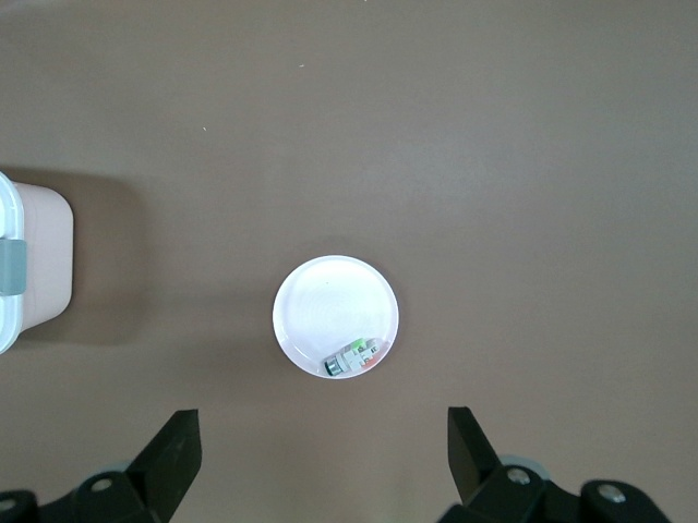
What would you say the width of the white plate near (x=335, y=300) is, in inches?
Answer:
roughly 7 in
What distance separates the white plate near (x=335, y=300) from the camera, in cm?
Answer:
roughly 63 cm
